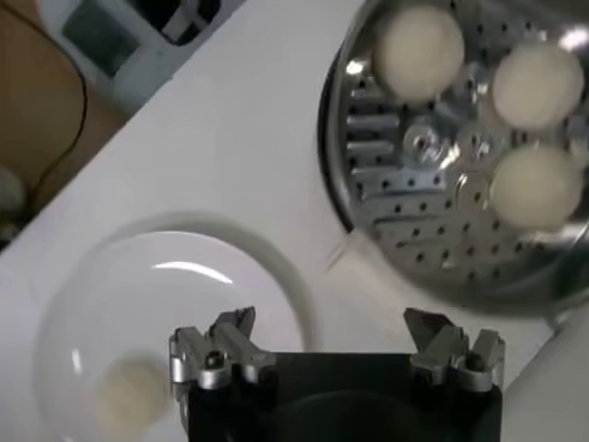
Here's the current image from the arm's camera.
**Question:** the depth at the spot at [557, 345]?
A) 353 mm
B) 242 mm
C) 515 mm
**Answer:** C

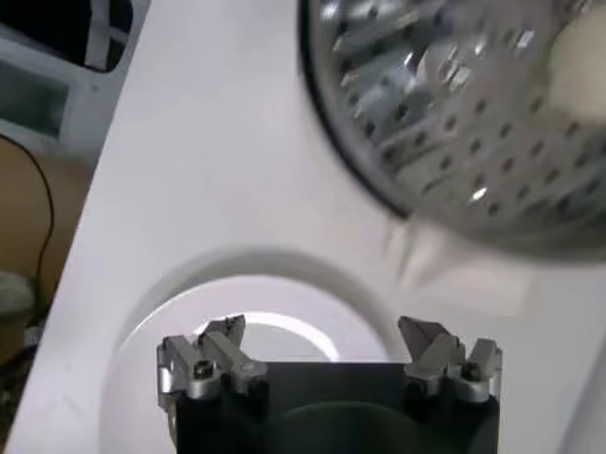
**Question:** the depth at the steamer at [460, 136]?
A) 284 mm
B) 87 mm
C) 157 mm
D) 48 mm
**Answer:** A

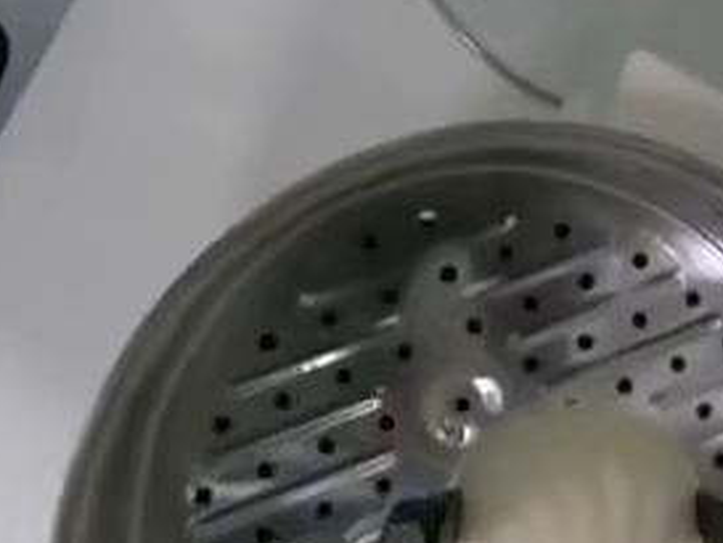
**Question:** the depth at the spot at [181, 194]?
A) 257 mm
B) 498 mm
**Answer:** B

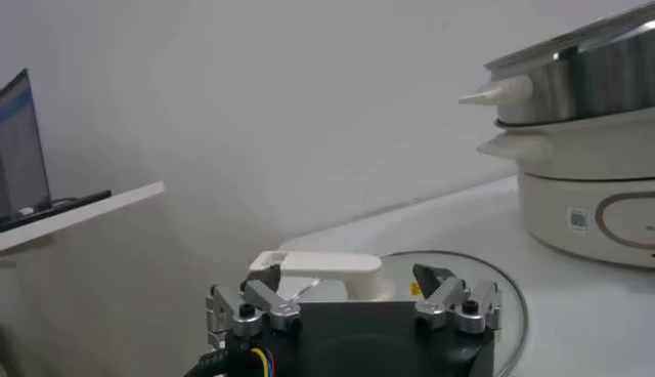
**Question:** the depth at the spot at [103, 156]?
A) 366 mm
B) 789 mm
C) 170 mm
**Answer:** B

